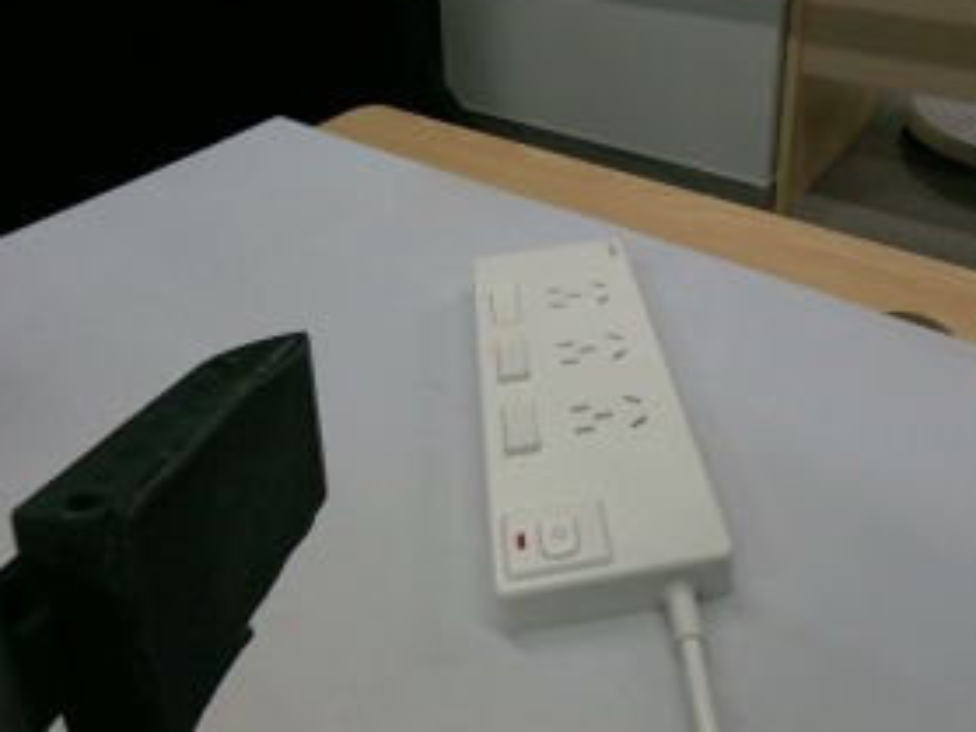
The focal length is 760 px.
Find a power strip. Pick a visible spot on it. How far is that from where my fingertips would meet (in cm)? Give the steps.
Where the fingertips would meet: at (653, 355), depth ≈ 11.2 cm
Power strip: at (606, 520), depth ≈ 28.2 cm
Forward = object depth - fingertip depth = 28.2 - 11.2 = 17.0 cm
Right of the fingertips ≈ -0.4 cm
Down from the fingertips ≈ 7.1 cm
Straight-line distance = √(forward² + right² + down²) = √(17.0² + (-0.4)² + 7.1²) = 18.4 cm
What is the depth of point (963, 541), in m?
0.29
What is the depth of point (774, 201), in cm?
165.9
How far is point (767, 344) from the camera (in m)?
0.39
